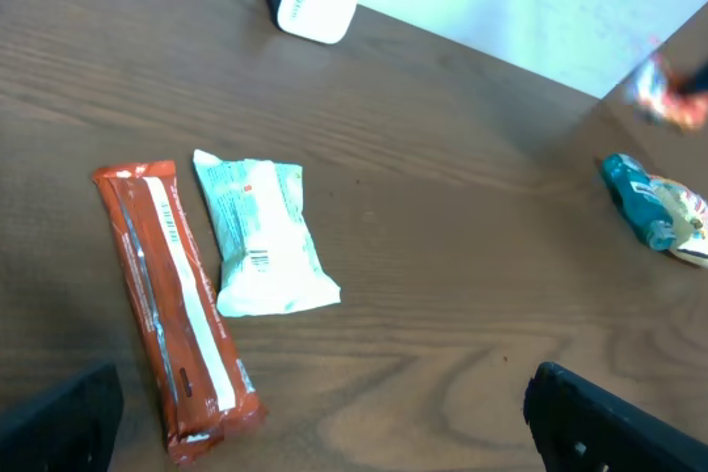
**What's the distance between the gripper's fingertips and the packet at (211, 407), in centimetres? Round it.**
approximately 13 centimetres

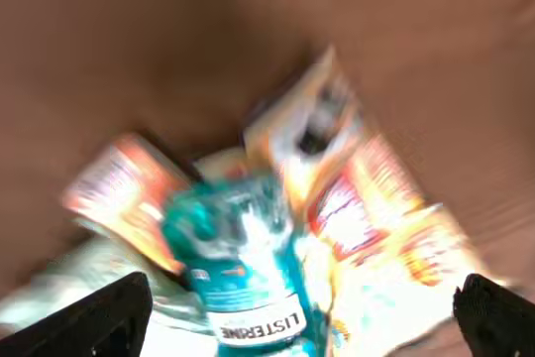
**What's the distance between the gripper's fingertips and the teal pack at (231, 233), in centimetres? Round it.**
approximately 8 centimetres

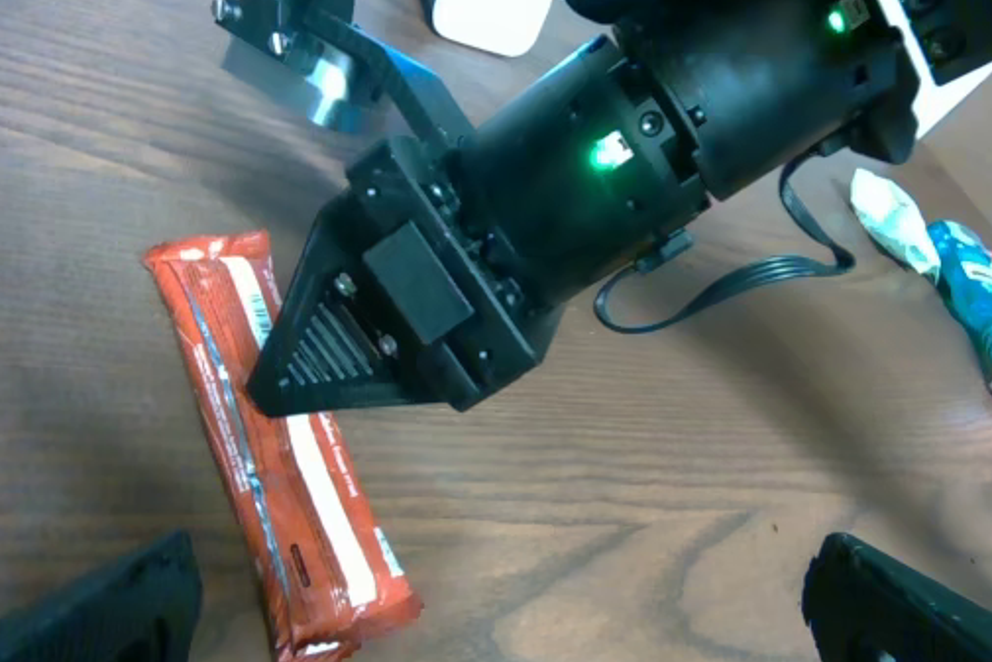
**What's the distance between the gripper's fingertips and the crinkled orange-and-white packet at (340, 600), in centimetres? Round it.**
approximately 14 centimetres

